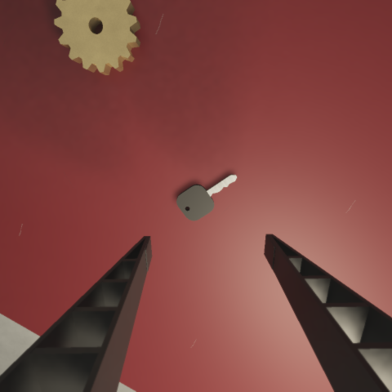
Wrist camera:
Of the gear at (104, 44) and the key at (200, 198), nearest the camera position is the gear.
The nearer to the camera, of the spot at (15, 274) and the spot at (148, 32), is the spot at (148, 32).
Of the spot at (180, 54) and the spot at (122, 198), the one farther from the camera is the spot at (122, 198).
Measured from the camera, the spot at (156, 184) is 0.194 m away.
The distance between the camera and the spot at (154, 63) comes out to 0.166 m.
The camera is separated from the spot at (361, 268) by 0.220 m.
